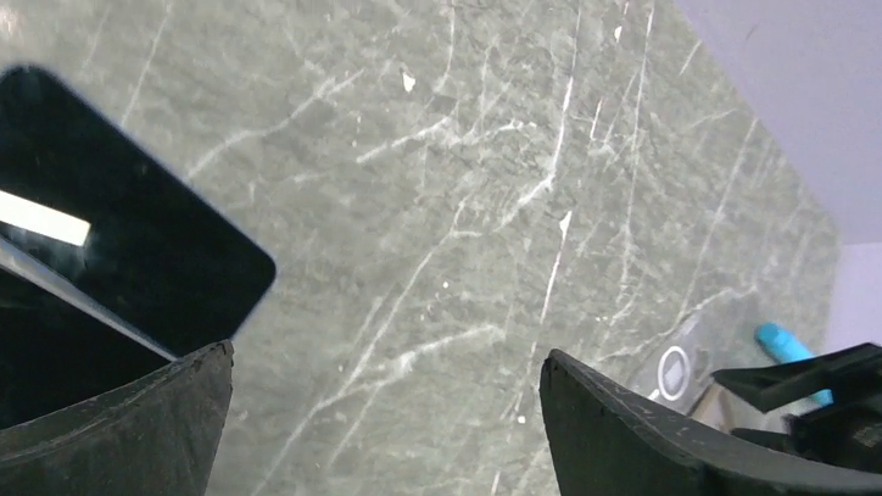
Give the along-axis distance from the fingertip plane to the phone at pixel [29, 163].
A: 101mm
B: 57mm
A: 101mm

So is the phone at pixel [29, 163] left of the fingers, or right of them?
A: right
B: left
B: left

